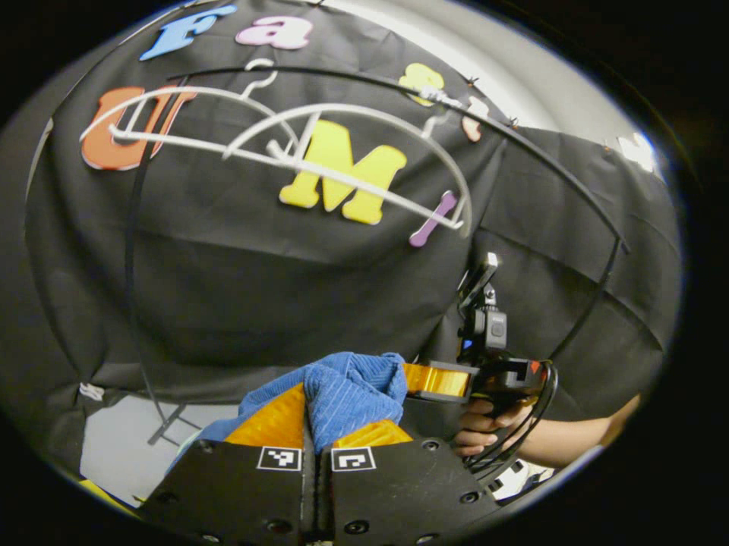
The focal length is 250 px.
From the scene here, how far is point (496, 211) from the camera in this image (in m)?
0.912

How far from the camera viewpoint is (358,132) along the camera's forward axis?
1.922 ft

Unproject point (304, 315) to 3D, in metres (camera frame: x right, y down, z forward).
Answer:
(-0.196, 0.158, 0.769)

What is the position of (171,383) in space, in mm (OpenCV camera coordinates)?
(-702, 482, 603)

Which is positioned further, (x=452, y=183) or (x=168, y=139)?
(x=452, y=183)

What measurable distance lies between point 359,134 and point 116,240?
2.494 ft

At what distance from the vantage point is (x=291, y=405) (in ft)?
0.325

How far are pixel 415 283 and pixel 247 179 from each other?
740 mm

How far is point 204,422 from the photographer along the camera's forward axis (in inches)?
24.06

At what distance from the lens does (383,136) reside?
0.628 metres

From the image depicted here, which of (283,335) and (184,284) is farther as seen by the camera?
(283,335)

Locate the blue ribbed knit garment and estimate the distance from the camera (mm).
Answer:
(348, 387), 110 mm

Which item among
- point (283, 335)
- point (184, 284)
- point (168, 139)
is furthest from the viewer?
point (283, 335)

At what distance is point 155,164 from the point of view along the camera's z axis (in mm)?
364

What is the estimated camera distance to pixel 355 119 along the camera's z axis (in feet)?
1.845

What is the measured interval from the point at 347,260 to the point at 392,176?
338mm

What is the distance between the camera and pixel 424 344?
1.081 metres

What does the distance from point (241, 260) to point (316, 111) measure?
0.509 meters

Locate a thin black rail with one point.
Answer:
(533, 147)
